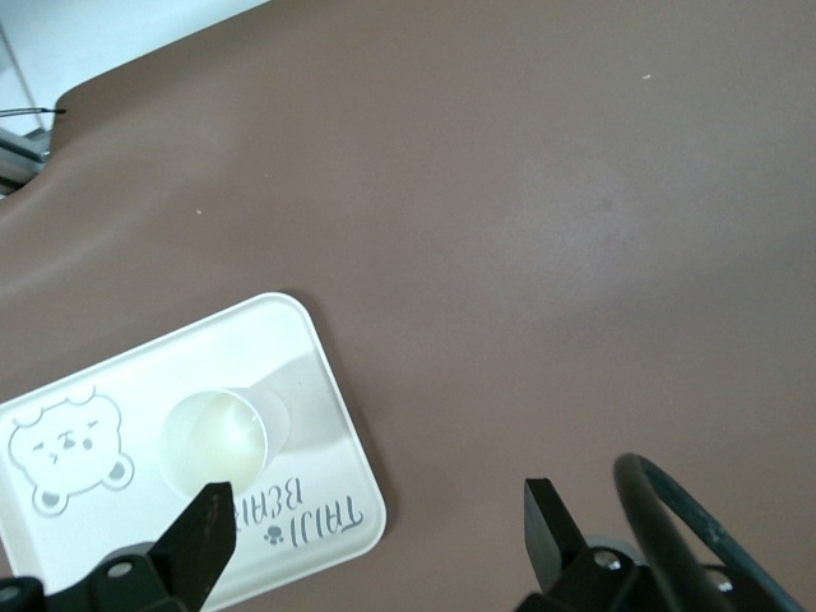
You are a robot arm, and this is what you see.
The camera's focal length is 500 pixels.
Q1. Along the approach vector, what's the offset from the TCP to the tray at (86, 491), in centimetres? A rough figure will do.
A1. Approx. 24 centimetres.

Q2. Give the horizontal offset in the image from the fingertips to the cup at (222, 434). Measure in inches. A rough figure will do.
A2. 5 inches left, roughly.

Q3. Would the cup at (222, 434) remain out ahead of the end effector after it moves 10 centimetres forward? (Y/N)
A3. Y.

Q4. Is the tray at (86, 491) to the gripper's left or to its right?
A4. Pretty sure it's left.

